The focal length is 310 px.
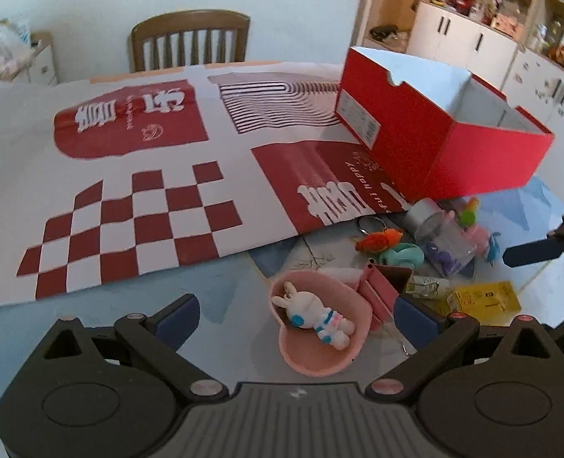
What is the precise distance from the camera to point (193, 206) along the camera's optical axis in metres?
0.274

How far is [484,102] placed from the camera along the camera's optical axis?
0.435m

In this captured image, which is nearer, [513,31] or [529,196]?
[529,196]

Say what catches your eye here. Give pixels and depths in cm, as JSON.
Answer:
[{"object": "pink heart dish", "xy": [321, 344], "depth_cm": 19.0}, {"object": "red-and-white printed sheet", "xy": [135, 178], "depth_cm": 29.0}, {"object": "open red box", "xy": [449, 141], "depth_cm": 24.9}, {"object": "wooden chair", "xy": [189, 22], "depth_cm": 91.2}]

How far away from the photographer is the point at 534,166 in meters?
0.355

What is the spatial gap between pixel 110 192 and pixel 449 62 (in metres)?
2.544

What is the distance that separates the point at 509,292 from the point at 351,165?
0.219 m

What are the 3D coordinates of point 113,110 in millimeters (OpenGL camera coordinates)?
(-239, 165, -366)

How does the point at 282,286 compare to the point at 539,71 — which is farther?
the point at 539,71

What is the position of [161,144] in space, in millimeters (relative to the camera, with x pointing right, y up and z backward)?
(-142, 98, -335)

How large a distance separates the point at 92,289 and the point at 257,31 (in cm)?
122.4

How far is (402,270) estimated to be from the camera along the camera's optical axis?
7.43 inches

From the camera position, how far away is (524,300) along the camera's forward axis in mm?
240

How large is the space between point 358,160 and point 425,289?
0.188 meters

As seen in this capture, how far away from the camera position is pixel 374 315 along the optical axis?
0.199m

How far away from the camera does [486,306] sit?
198mm

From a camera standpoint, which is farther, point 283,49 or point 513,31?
point 513,31

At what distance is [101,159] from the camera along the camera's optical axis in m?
0.306
